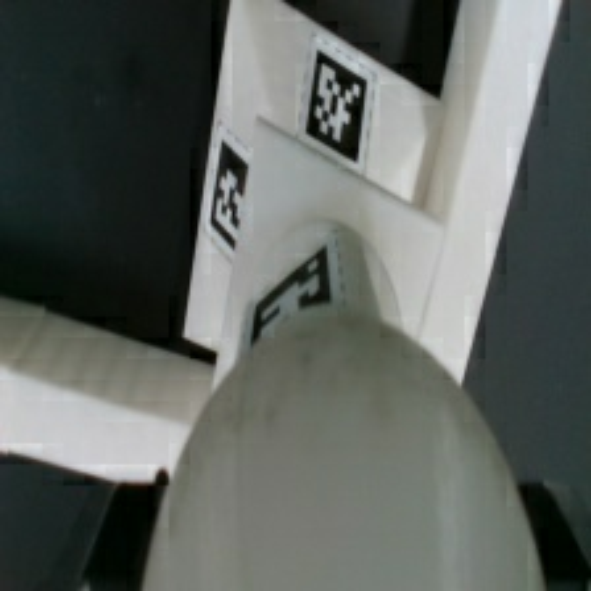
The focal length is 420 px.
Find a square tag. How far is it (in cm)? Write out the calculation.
Pixel: (336, 106)
Endpoints: (305, 98), (371, 107)
Apparent span = √((371 − 305)² + (107 − 98)²) = 67 px
Real span ≈ 2.5 cm
Depth = focal length × real span ÷ apparent span = 420 × 2.5 ÷ 67 = 15.7 cm
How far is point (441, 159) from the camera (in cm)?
16.1
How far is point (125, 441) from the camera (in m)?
0.165
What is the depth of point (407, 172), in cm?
16.0
